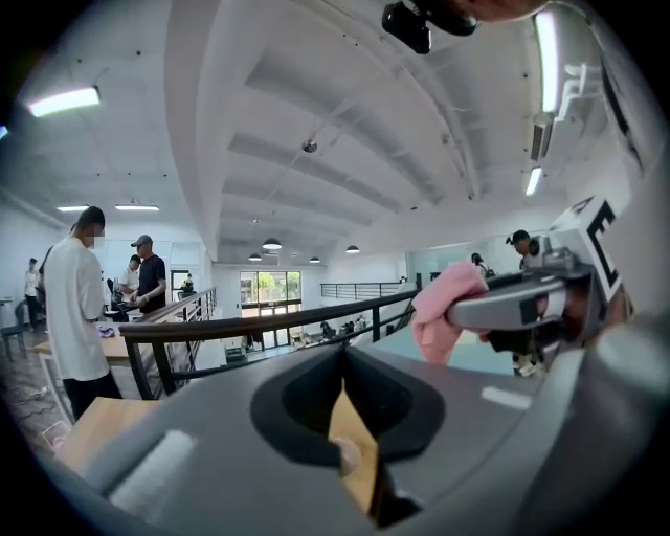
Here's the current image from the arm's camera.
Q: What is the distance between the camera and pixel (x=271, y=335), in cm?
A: 797.6 centimeters
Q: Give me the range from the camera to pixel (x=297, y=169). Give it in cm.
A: 322.0 centimeters
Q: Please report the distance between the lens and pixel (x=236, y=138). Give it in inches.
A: 86.7 inches
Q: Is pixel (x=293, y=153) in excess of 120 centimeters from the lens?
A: yes
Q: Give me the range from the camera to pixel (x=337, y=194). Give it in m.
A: 4.709 meters
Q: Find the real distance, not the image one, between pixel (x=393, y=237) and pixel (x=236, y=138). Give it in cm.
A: 581.1 centimeters
